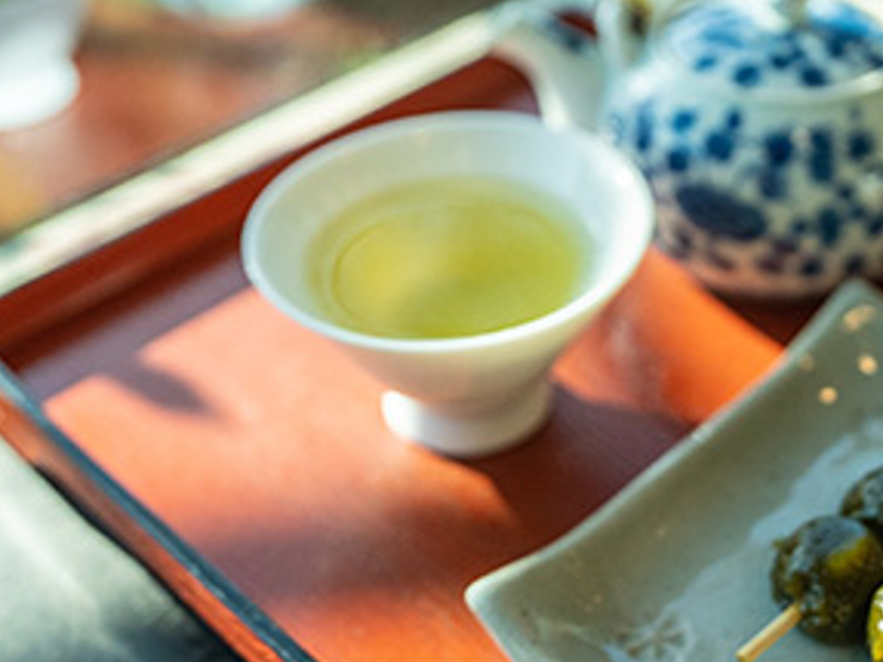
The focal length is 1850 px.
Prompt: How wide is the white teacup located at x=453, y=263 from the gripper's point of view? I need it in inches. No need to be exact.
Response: About 3 inches

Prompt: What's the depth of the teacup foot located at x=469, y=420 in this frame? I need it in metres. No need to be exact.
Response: About 0.47 metres

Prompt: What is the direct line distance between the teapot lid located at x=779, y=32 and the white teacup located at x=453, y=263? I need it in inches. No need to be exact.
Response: About 4 inches

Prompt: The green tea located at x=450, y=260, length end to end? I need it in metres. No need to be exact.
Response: About 0.07 metres

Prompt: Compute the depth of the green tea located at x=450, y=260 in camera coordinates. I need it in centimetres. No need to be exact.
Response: About 48 centimetres

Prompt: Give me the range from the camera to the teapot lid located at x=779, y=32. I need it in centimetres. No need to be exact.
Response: About 49 centimetres

